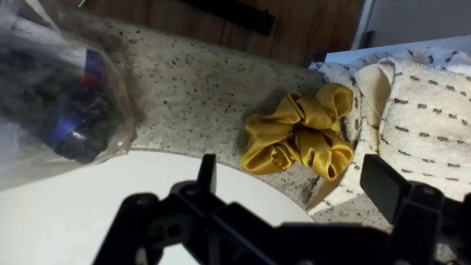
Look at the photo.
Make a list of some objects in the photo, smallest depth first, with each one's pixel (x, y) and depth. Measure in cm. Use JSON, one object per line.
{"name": "clear plastic bag", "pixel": [65, 106], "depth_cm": 16.4}
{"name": "white patterned towel", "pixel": [411, 109], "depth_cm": 21.2}
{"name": "gold satin scrunchie", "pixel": [307, 131], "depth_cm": 22.7}
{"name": "white round sink", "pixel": [66, 218], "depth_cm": 24.3}

